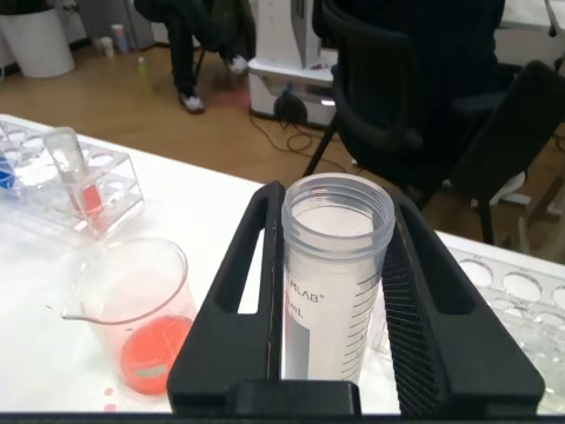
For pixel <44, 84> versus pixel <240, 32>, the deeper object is pixel <44, 84>.
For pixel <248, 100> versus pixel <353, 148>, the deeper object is pixel <248, 100>.
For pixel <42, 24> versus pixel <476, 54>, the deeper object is pixel <42, 24>.
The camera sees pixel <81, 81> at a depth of 2.70 m.
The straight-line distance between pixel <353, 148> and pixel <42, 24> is 2.54 m.
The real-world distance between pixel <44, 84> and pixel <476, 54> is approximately 2.83 m.
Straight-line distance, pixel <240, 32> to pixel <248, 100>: 0.40 m.
